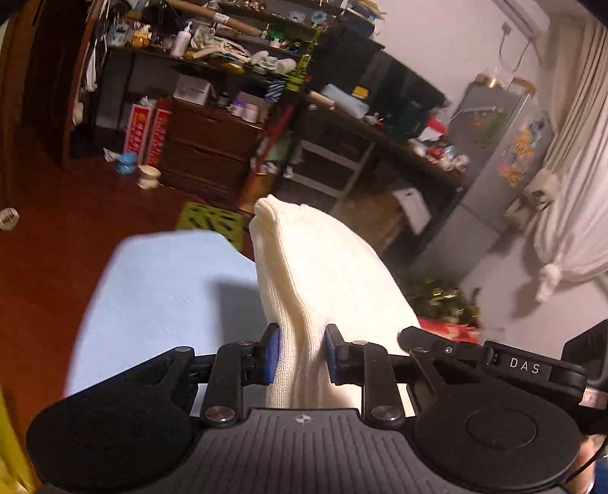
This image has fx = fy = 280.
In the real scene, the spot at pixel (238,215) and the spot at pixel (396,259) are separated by 1.03m, point to point.
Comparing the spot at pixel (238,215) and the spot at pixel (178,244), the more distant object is the spot at pixel (238,215).
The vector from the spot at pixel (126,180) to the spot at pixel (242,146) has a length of 0.69m.
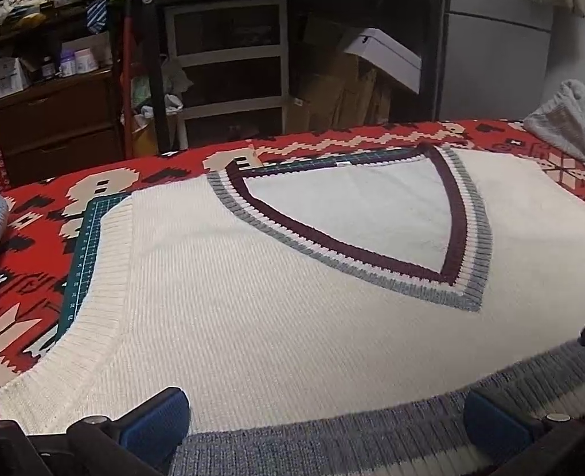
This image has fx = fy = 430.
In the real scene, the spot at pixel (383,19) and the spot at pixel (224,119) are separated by 0.72m, point to point.
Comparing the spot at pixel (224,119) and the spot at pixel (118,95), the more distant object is the spot at pixel (224,119).
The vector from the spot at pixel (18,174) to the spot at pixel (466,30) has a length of 1.67m.
